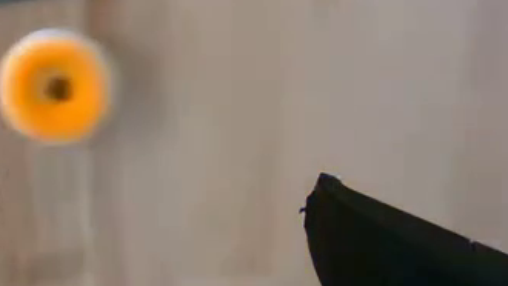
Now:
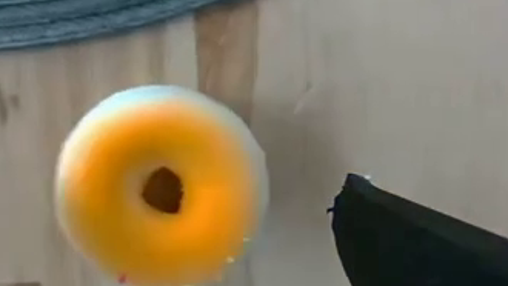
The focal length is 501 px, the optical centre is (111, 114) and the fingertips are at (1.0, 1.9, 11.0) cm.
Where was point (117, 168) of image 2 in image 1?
[34, 75]
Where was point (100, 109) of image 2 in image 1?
[25, 41]
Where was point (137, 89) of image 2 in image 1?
[47, 30]
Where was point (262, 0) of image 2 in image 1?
out of view
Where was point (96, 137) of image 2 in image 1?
[22, 58]
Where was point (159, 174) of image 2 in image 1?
[58, 79]
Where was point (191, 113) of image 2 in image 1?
[76, 47]
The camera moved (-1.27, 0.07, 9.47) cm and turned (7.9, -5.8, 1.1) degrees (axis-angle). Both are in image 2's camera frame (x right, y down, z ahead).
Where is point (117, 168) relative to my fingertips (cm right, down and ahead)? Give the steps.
Same point in image 1: (34, 75)
Lens distortion: small
With the camera's turn undone = (34, 75) rotated by (-7.9, 5.8, -1.1) degrees = (85, 145)
Parallax in x = 85 - 117 = -32 px
Pixels from centre = 85 - 111 = -26 px
Depth = (focal length × move right - pixels from centre × move ahead) / parallax = (501 × (-1.27) - (-26) × 9.47) / (-32) = (-636.27 - (-246.22)) / (-32) = -390.05 / (-32) = 12.2 cm
Right of the camera = (x - centre x) × depth / focal length = (117 - 111) × 12.2 / 501 = 0.1 cm
Down from the camera = (y - centre y) × depth / focal length = (168 - 114) × 12.2 / 501 = 1.3 cm
From the fingertips = (right, down, depth) - fingertips = (0.1, 1.3, 12.2) - (1.0, 1.9, 11.0) = (-0.9, -0.6, 1.2) cm
Between the fingers? maybe
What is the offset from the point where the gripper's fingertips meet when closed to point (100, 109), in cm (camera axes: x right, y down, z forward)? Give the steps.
Same point in image 1: (25, 41)
Lens distortion: small, but the shift is too small to rely on once the turn is undone
Depth ≈ 11.6 cm
Right of the camera = (x - centre x) × depth / focal length = (100 - 111) × 11.6 / 501 = -0.3 cm
Down from the camera = (y - centre y) × depth / focal length = (109 - 114) × 11.6 / 501 = -0.1 cm
From the fingertips = (right, down, depth) - fingertips = (-0.3, -0.1, 11.6) - (1.0, 1.9, 11.0) = (-1.3, -2.0, 0.6) cm
Between the fingers? maybe
